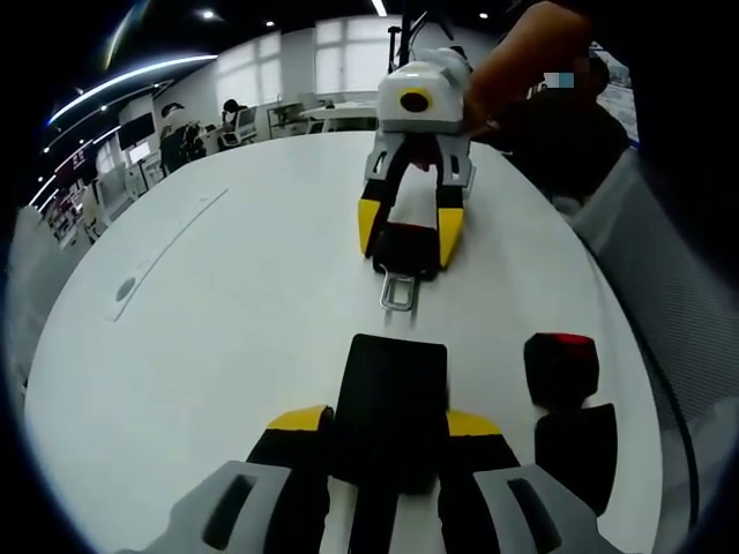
> how far away is pixel (374, 384) from the camera in this shot
Use millimeters. Digits only.
106
> how far away is pixel (433, 496) from the camera in this shot
Use millimeters. Digits only.
92
> how far away is pixel (583, 262) from the camera in this shot
Use millimeters. Digits only.
224
> how far away is pixel (372, 362) from the camera in this shot
Use millimeters. Digits only.
113
> how far away is pixel (542, 315) from the camera in this shot
Use millimeters. Digits only.
170
